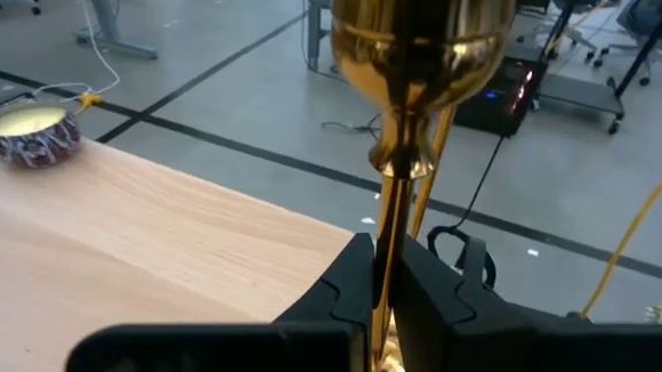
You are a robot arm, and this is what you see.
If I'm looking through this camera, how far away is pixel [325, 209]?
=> around 5 ft
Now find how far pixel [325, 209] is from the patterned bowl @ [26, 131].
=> around 5 ft
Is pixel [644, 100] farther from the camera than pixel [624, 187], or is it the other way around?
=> pixel [644, 100]
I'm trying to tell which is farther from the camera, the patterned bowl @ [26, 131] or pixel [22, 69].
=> pixel [22, 69]
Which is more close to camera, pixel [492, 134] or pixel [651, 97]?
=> pixel [492, 134]
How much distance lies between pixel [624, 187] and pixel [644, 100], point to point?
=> around 4 ft
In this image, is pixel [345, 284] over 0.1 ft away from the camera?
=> yes
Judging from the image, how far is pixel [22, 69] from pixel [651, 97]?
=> around 15 ft
